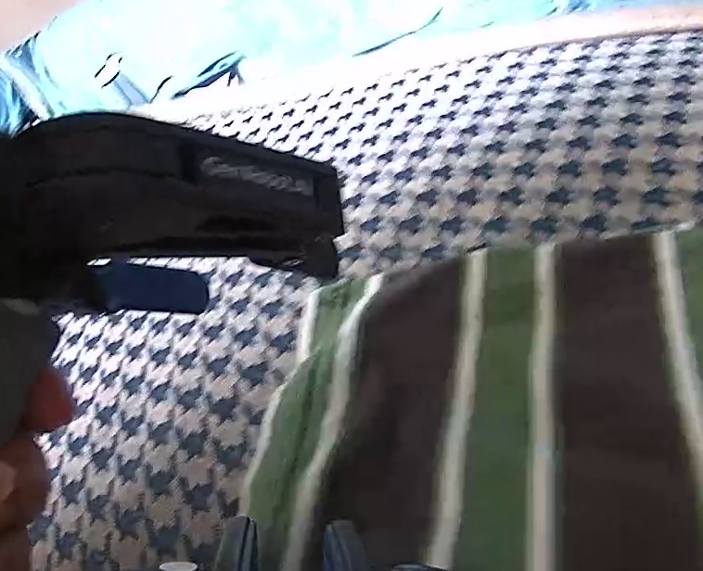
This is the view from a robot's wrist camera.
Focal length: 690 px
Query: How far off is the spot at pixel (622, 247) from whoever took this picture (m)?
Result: 0.261m
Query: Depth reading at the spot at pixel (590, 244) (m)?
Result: 0.269m
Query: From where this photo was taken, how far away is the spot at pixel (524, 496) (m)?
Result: 0.196m
